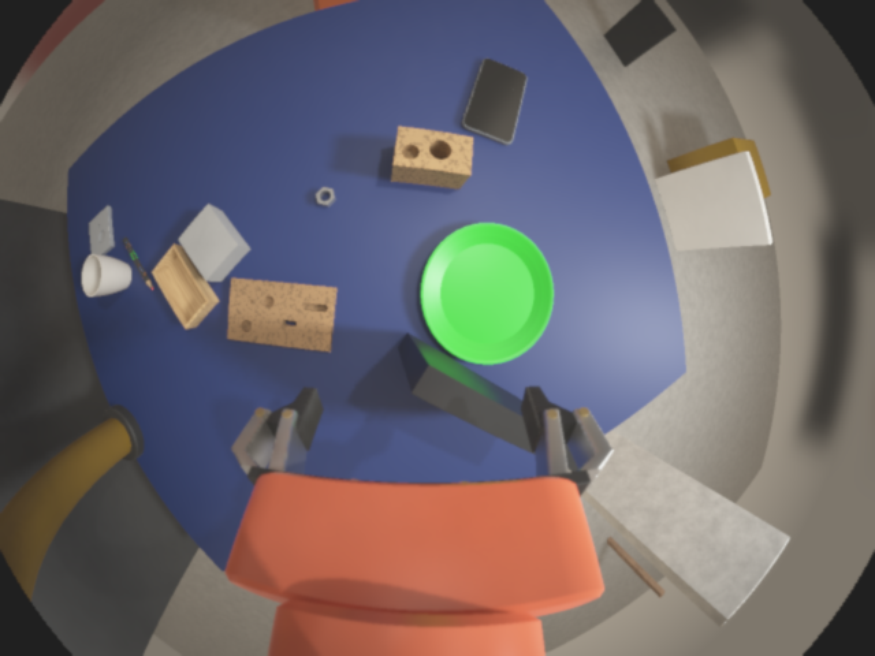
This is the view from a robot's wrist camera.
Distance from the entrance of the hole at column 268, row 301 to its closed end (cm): 0.6cm
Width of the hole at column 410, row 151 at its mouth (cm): 1.8cm
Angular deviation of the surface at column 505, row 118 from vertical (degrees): 90°
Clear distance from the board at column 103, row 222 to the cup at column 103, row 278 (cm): 3.4cm
